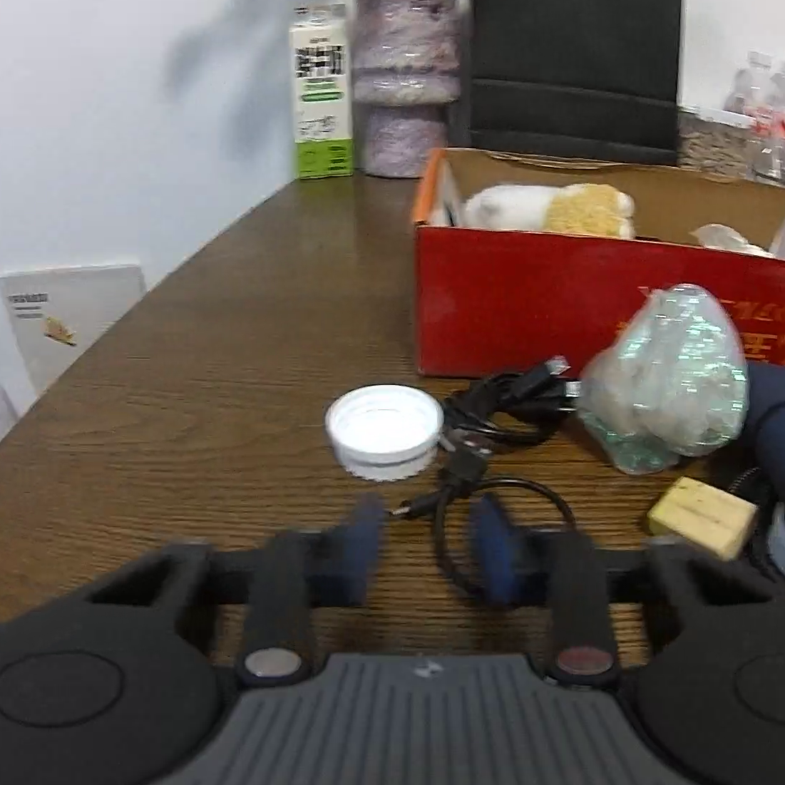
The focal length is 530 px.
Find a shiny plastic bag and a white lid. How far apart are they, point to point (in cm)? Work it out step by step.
Shiny plastic bag: at (663, 384), depth ≈ 16.5 cm
White lid: at (383, 431), depth ≈ 19.0 cm
Difference across the image ≈ 9.6 cm
Depth difference = 19.0 - 16.5 = 2.5 cm
Straight-line distance = √(difference across the image² + depth difference²) = √(9.6² + 2.5²) = 9.9 cm
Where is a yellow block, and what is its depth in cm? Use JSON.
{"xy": [702, 525], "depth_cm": 14.8}
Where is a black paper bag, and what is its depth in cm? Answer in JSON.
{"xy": [574, 49], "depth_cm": 52.6}
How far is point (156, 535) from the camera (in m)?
0.165
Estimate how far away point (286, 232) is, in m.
0.449
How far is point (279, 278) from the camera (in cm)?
35.6
